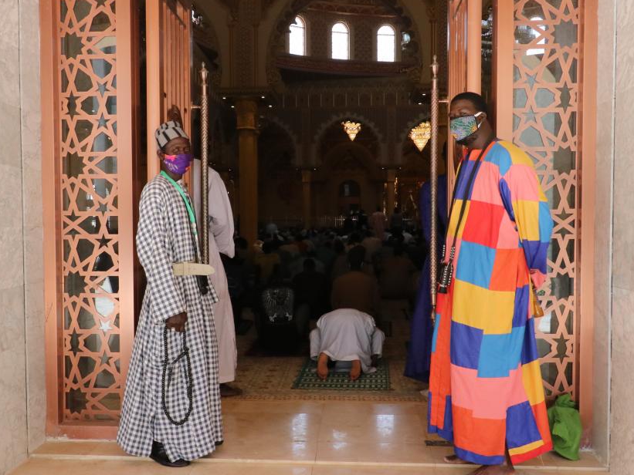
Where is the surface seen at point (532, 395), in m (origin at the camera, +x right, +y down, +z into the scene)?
(0.88, 0.65, 2.63)

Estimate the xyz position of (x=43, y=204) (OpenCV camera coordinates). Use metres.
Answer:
(-1.34, -0.16, 3.08)

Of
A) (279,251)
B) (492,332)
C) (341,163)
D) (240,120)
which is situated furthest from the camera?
(341,163)

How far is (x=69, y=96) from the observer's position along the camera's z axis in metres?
3.17

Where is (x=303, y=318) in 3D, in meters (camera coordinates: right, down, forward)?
(-0.12, 0.71, 5.50)

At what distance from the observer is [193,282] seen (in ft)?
9.42

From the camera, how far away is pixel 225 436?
320cm

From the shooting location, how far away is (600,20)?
291 centimetres

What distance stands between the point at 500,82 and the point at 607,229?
0.84 m

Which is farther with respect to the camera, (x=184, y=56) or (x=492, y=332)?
(x=184, y=56)

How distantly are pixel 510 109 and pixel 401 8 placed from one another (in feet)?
22.7

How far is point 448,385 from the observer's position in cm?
276

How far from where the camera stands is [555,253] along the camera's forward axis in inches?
122

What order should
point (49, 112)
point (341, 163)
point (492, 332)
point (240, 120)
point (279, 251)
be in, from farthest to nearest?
point (341, 163), point (240, 120), point (279, 251), point (49, 112), point (492, 332)

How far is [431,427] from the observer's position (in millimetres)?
2829

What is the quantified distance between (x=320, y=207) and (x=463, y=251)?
1838cm

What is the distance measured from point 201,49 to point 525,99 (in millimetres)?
10520

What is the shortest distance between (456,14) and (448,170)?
877mm

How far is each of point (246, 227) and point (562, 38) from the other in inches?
333

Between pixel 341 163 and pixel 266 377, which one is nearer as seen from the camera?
pixel 266 377

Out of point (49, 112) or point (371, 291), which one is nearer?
point (49, 112)

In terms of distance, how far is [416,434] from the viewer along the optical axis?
3.21m

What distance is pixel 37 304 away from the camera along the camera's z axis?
3.01m
